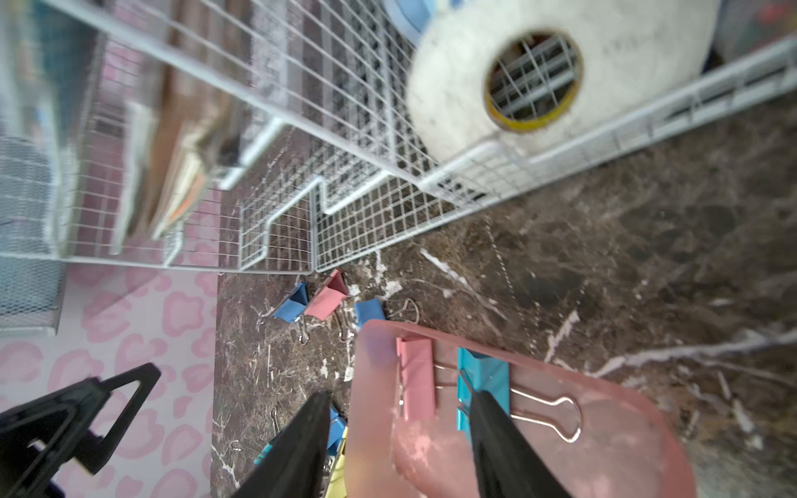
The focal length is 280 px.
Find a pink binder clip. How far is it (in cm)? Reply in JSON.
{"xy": [416, 379], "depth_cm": 20.3}
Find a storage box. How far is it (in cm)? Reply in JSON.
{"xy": [603, 431], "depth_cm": 14.3}
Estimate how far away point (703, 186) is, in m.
0.128
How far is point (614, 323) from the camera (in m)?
0.144
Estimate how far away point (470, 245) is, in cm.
20.6
